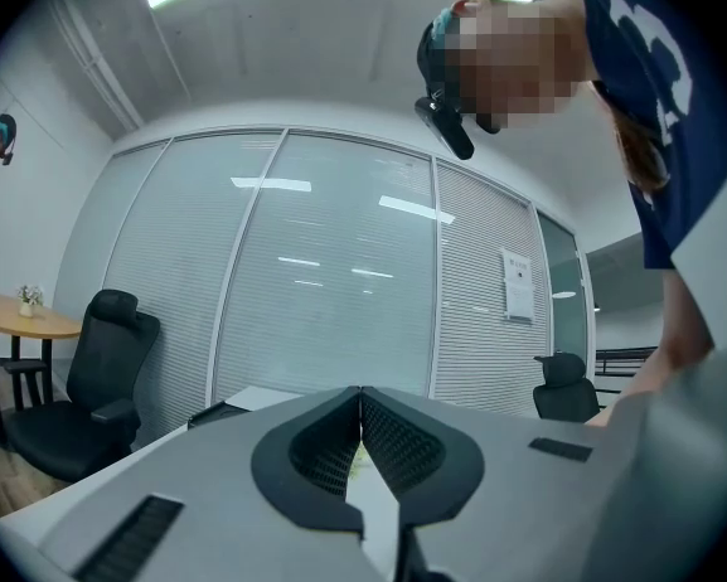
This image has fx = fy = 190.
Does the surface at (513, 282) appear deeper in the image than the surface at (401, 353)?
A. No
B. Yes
B. Yes
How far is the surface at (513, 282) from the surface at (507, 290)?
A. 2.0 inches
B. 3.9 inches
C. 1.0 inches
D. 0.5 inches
B. 3.9 inches
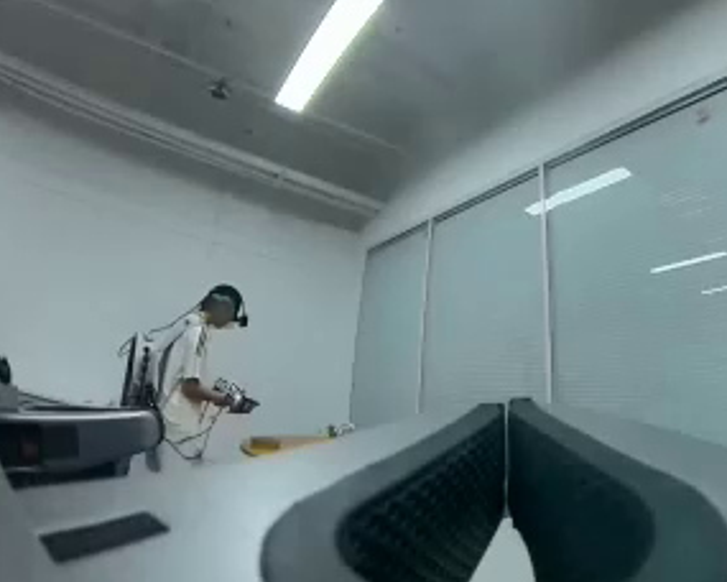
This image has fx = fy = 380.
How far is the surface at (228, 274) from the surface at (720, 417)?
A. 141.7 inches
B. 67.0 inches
A. 141.7 inches
